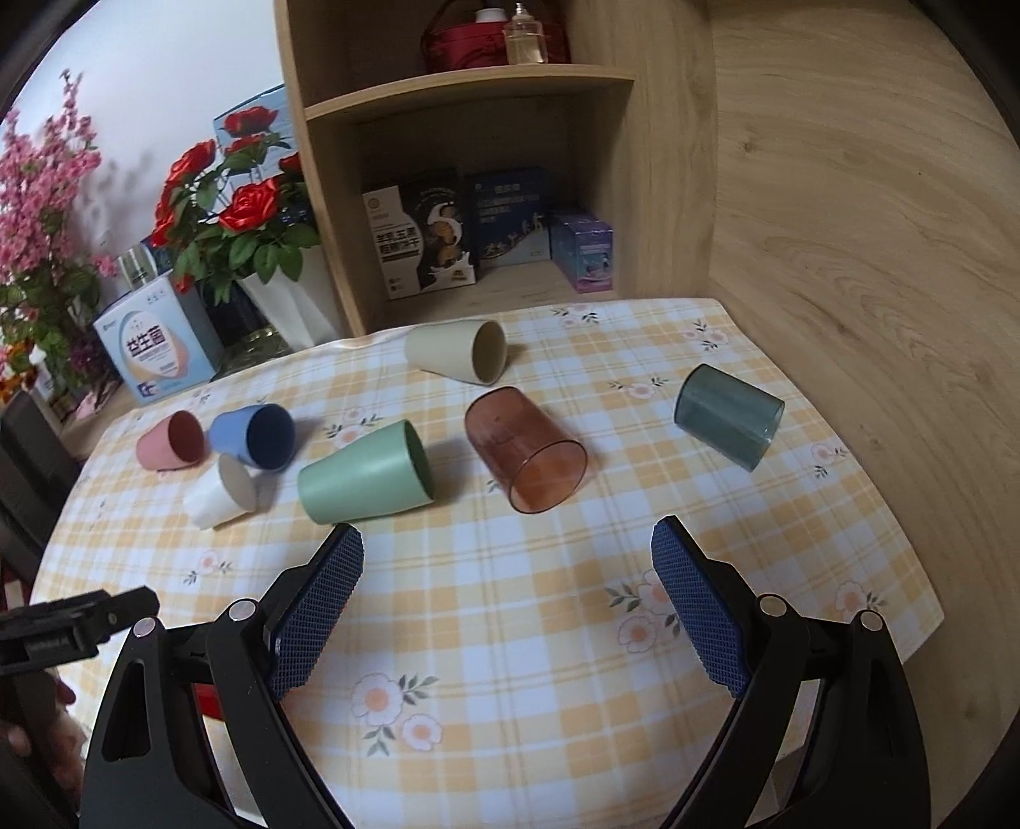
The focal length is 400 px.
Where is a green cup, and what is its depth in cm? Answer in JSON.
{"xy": [377, 476], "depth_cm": 28.2}
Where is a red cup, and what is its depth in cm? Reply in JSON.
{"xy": [533, 458], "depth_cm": 27.3}
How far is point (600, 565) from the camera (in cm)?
26.8
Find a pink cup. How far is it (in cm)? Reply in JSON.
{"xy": [175, 444], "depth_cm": 36.4}
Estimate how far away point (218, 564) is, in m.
0.29
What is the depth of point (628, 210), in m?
0.49
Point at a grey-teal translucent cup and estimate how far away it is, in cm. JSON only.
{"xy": [727, 412], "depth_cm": 29.8}
